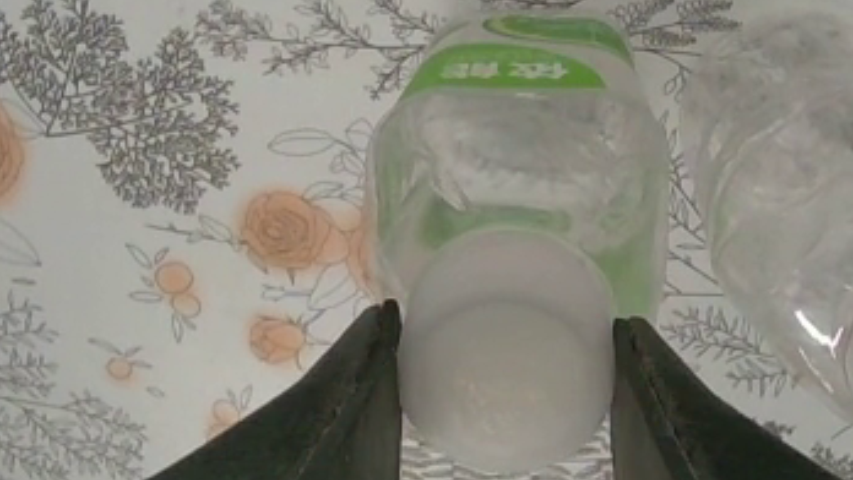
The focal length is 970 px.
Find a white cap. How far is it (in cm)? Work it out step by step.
Position in the image: (508, 314)
Edge pixels: (507, 228), (507, 471)
Apparent span = 471 - 228 = 243 px
Physical span: about 3.6 cm
Depth = focal length * physical span / apparent span = 970 * 3.6 / 243 = 14.4 cm
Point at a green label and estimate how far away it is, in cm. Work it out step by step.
Position in the image: (471, 64)
Edge pixels: (419, 70), (583, 65)
Apparent span = sqrt((583 - 419)^2 + (70 - 65)^2) = 164 px
Physical span: about 3.2 cm
Depth = focal length * physical span / apparent span = 970 * 3.2 / 164 = 18.9 cm
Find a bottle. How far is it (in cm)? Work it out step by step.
Position in the image: (520, 155)
Edge pixels: (378, 242), (665, 242)
Apparent span = 665 - 378 = 287 px
Physical span: about 5.4 cm
Depth = focal length * physical span / apparent span = 970 * 5.4 / 287 = 18.3 cm
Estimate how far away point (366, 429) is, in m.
0.104
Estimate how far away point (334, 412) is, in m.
0.099
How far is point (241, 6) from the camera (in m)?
0.283
